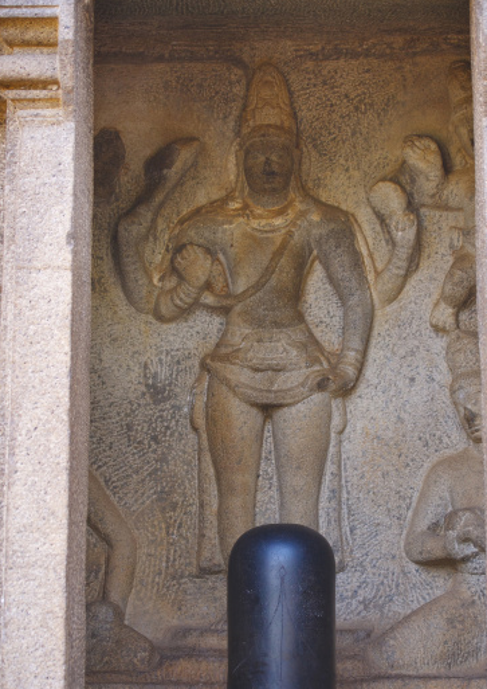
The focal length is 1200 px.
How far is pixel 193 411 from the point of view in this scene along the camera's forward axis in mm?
6361

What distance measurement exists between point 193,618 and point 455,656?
134 centimetres

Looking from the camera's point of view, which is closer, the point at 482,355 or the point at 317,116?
the point at 482,355

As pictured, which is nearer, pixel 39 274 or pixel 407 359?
pixel 39 274

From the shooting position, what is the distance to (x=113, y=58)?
677cm

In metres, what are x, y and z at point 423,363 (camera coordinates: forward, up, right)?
(6.42, -0.10, 0.96)

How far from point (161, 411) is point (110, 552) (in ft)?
2.63

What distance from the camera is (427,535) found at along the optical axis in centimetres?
607

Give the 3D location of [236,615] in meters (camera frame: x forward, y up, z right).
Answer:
(4.90, -1.11, -0.03)

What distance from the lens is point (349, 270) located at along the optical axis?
635 centimetres

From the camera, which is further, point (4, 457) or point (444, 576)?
point (444, 576)

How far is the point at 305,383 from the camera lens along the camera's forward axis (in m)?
6.20

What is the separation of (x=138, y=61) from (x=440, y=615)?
3427 millimetres

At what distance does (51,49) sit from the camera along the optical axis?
4.84m

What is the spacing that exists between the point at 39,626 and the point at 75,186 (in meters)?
1.69

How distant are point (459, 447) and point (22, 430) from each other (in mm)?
2643

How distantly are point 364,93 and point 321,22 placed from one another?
17.9 inches

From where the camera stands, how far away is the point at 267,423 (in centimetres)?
629

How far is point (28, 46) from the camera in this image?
15.9 ft

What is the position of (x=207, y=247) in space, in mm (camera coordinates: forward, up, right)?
(6449, 515, -193)

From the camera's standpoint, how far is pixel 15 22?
4812mm
